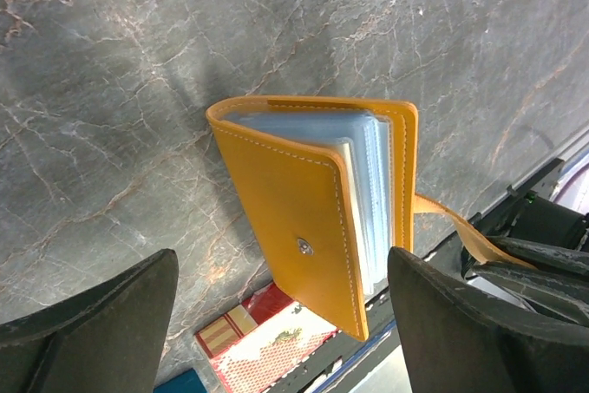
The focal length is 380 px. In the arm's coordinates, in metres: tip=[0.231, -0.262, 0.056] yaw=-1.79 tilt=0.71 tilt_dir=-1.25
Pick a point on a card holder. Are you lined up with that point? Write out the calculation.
Card holder: pixel (319, 151)
Spot straight below the gripper: (222, 206)
Offset right in the image ≈ 0.005 m
Offset up in the image ≈ 0.048 m
Image right, in the arm's axes = (cos(yaw), sin(yaw)) = (cos(-1.79), sin(-1.79)) = (-0.217, -0.976)
Image up, in the arm's axes = (-sin(yaw), cos(yaw)) = (0.976, -0.217)
Move = offset right × image right + offset up × image up = 0.005 × (-0.217, -0.976) + 0.048 × (0.976, -0.217) = (0.046, -0.015) m
Target = tip + move = (0.231, -0.262) + (0.046, -0.015) = (0.277, -0.277) m
Length of the move = √(0.046² + (-0.015)²) = 0.048 m
Lined up (within 0.02 m)? 0.048 ≥ 0.02, so no
